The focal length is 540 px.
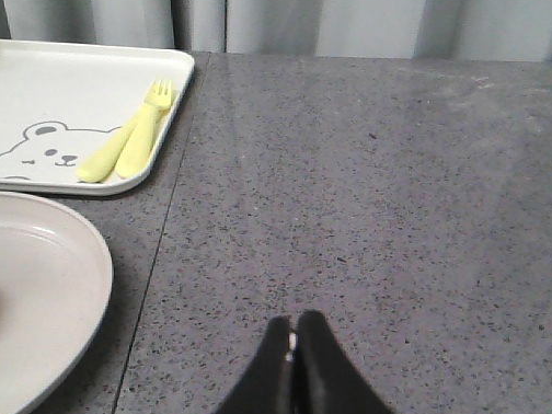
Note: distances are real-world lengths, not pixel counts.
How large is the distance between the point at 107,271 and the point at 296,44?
45.3cm

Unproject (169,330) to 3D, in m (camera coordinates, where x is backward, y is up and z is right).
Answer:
(-0.314, -0.071, -0.062)

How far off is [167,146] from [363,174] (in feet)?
0.57

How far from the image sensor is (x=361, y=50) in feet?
2.22

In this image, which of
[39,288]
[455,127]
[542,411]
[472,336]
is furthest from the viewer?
[455,127]

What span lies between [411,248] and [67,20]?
0.51 meters

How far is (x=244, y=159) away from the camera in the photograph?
0.47m

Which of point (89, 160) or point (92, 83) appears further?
point (92, 83)

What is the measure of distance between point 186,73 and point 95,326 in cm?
37.0

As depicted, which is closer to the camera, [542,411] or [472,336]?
[542,411]

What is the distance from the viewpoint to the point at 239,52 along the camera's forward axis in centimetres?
66.3

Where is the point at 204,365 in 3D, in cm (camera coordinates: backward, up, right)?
(-29.5, -8.6, -3.9)

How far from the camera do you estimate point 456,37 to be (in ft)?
2.23

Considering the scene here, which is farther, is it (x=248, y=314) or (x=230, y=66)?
(x=230, y=66)

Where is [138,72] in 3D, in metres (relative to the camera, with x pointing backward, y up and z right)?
(-0.590, 0.145, -0.148)

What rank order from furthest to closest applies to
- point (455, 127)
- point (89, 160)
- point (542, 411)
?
point (455, 127) → point (89, 160) → point (542, 411)

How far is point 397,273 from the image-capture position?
35.7 centimetres

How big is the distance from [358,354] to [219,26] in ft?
1.55

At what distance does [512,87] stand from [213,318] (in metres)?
0.47

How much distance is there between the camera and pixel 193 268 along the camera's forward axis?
0.35 m

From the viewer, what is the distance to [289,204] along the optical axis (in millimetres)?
415

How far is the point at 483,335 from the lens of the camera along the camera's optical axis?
0.32 m

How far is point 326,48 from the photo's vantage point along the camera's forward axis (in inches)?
26.76
